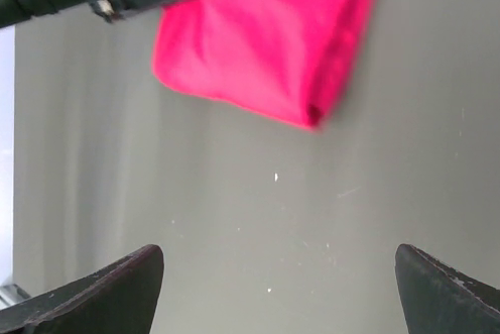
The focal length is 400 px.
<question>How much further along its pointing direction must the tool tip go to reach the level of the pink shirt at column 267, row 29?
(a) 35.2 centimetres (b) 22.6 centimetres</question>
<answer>(b) 22.6 centimetres</answer>
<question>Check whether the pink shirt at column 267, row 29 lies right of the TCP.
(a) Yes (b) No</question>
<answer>(b) No</answer>
